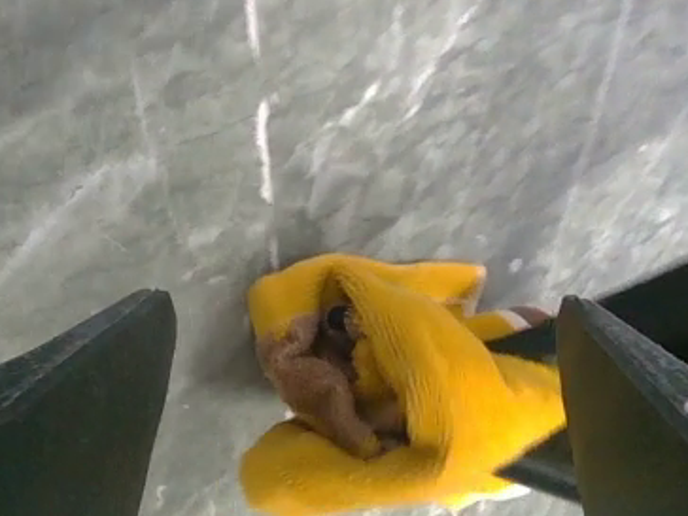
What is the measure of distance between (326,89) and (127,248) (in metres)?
0.075

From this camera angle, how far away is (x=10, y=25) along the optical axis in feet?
0.593

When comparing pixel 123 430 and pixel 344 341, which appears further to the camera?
pixel 344 341

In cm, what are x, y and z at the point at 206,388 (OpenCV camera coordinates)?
(-4.0, 3.9, 25.0)

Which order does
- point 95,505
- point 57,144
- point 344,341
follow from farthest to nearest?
point 344,341 > point 57,144 > point 95,505

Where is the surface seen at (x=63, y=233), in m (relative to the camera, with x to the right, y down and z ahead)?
(-0.068, -0.006, 0.205)

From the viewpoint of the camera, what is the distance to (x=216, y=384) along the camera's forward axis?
0.826ft

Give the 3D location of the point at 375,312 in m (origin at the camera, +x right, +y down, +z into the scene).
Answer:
(0.009, 0.014, 0.220)

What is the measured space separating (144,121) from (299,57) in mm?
50

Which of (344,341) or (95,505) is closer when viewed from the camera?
(95,505)

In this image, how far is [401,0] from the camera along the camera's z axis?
0.824 ft

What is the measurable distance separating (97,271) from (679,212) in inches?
12.62

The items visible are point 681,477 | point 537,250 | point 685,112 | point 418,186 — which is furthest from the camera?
point 685,112

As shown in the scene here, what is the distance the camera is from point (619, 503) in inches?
4.19

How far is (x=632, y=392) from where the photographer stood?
0.100 meters

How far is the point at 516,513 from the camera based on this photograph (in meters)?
0.400

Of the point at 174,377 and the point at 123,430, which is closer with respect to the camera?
the point at 123,430

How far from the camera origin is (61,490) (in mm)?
103

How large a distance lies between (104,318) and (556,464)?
0.510 feet

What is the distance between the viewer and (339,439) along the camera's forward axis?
0.219 m

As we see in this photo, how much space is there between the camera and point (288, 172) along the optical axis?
24.4 centimetres

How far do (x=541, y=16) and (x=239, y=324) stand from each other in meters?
0.160

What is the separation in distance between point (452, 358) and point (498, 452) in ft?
0.091
